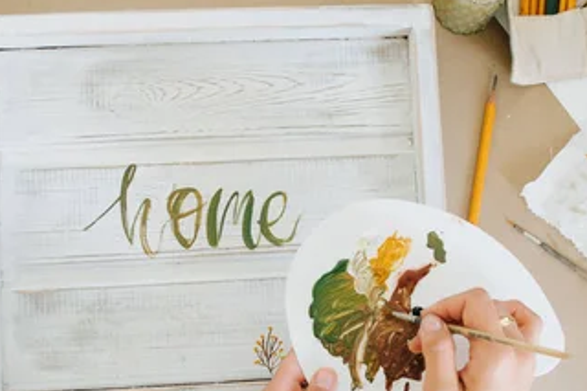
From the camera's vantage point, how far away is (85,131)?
2.53 feet

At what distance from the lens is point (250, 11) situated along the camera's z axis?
78 centimetres

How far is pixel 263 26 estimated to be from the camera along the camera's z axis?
776 mm

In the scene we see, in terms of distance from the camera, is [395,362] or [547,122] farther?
[547,122]

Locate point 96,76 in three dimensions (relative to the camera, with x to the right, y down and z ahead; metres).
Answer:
(-0.19, -0.12, 0.78)

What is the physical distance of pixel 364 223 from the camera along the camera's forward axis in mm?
698

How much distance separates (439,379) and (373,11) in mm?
364

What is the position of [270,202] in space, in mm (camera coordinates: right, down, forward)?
(-22, 7, 769)

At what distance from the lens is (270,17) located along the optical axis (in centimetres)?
78

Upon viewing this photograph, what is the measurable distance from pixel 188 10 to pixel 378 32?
190mm

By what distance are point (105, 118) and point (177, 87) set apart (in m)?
0.08

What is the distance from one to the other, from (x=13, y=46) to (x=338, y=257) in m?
0.38

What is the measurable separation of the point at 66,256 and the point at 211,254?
0.14m

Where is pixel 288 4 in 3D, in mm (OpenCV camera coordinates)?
(-5, -206, 853)

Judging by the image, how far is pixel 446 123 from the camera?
84 cm

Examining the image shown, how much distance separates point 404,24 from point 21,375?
501 mm

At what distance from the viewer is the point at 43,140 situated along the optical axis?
0.77 metres

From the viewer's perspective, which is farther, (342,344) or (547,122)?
(547,122)

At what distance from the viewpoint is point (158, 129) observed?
0.78 meters

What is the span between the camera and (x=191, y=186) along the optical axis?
0.77 m
